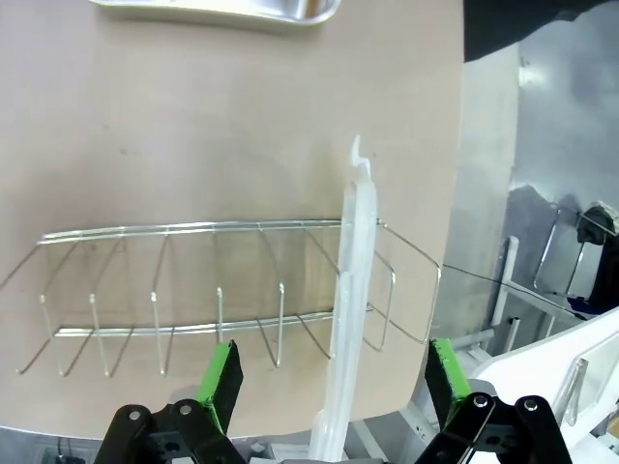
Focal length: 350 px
1. Who's farther from the camera here, point x=391, y=219 or point x=140, y=247?
point x=391, y=219
2. Who's farther from the camera here, point x=36, y=310 or point x=613, y=218?
point x=613, y=218
3. Who's farther from the camera here, point x=182, y=83 or point x=491, y=235?
point x=491, y=235
4. Tell me how far it is between point x=613, y=218 and point x=36, y=310.
211.7 centimetres
5. how far between point x=330, y=272 and point x=391, y=219
7.4 centimetres
6. What is the distance between the camera and point x=330, y=272?
30.9 centimetres
